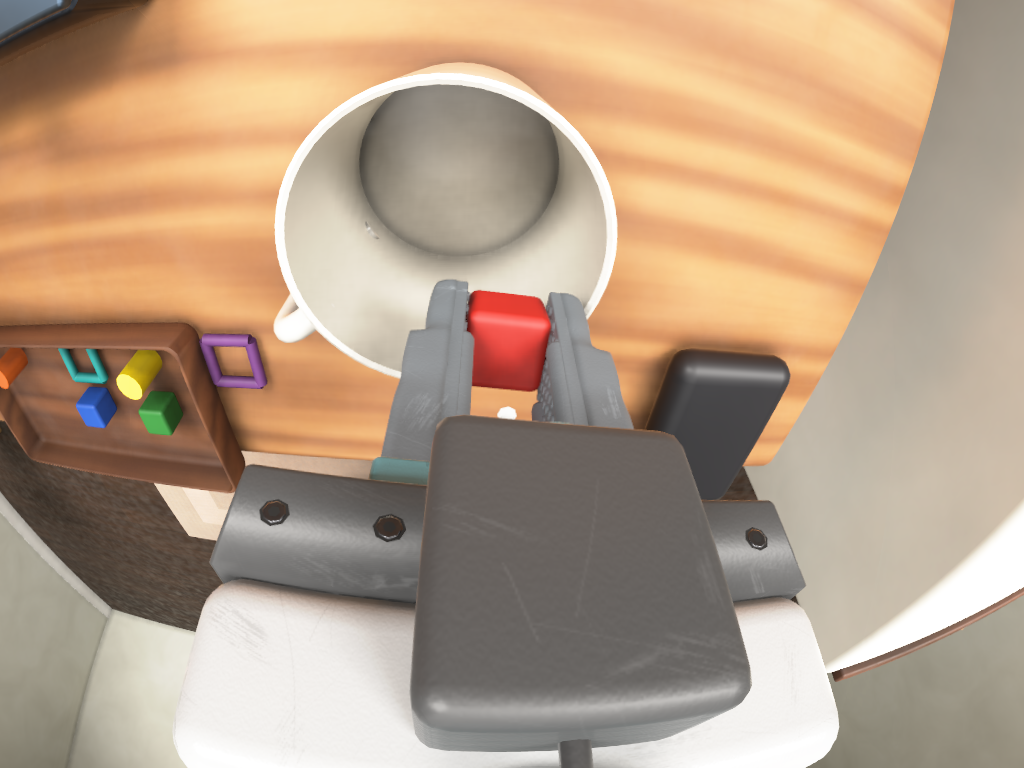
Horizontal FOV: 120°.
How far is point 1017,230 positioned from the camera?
19.5cm

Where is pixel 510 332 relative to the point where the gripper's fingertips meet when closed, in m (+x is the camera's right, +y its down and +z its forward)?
(0.002, 0.006, -0.022)

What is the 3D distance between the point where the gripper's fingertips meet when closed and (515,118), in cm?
10.6

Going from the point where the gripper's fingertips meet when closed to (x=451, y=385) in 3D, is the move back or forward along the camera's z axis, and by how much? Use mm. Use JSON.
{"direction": "back", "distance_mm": 49}

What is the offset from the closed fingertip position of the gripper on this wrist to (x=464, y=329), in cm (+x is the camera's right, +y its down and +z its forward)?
(-1.0, 0.5, -2.6)

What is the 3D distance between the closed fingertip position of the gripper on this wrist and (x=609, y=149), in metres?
0.118

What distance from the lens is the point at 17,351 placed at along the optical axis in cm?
24.9

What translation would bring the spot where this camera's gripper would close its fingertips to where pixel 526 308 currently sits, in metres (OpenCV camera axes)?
(0.007, -0.002, -0.016)

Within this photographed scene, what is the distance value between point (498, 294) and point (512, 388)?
0.098 feet

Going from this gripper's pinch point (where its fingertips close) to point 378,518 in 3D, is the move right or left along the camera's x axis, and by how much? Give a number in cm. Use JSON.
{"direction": "left", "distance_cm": 1.7}

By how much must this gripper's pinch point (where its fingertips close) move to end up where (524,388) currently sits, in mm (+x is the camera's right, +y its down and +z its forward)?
(7, 21, -13)

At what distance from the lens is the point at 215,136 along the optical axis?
19.1 cm

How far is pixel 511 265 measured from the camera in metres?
0.220

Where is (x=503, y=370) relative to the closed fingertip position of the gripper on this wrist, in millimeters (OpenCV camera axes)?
(0, 16, -16)

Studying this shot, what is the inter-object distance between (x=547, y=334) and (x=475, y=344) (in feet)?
0.067

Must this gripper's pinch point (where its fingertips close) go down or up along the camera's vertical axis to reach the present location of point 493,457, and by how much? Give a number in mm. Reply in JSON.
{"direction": "down", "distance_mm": 28}

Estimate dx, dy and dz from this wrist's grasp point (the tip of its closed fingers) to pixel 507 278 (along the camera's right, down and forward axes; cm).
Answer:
(0.1, -2.7, 5.6)

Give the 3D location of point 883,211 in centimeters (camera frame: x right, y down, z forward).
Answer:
(23.0, -10.7, 22.7)

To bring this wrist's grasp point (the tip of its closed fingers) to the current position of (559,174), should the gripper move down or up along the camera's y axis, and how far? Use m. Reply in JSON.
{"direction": "up", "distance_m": 0.078}

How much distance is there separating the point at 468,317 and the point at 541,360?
0.024 m
